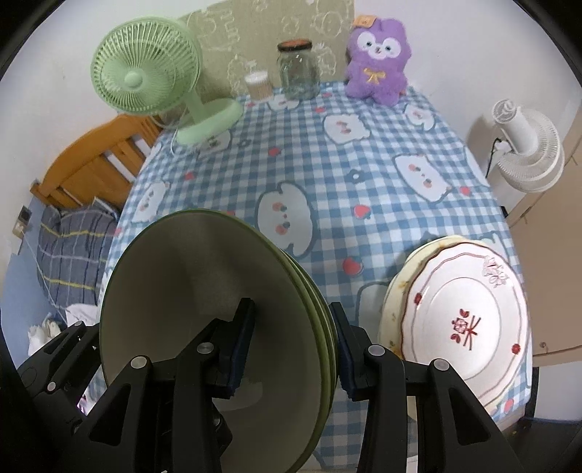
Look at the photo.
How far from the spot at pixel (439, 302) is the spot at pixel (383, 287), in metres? 0.067 m
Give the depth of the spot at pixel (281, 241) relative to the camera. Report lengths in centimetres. 28.0 cm
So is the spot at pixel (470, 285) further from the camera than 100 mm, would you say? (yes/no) yes
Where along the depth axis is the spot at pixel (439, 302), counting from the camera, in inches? 7.5 in
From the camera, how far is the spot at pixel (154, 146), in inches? 17.7 in
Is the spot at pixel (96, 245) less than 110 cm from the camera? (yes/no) yes
